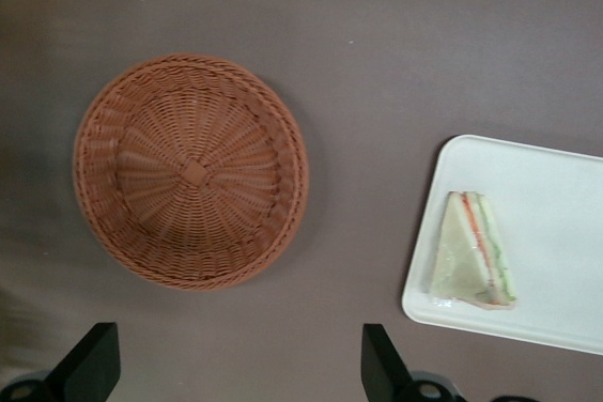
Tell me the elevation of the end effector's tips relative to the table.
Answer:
15.7 in.
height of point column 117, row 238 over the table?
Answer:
1.7 in.
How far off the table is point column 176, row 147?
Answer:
0.6 in.
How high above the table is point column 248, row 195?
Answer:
0.7 in.
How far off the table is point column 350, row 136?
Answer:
0.0 in.
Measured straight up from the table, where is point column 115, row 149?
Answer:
0.7 in.
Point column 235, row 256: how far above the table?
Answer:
1.3 in.
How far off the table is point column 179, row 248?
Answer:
0.7 in.
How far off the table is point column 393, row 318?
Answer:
0.0 in.
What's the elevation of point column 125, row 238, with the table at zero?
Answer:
1.4 in.
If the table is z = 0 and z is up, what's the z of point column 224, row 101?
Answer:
0.7 in.
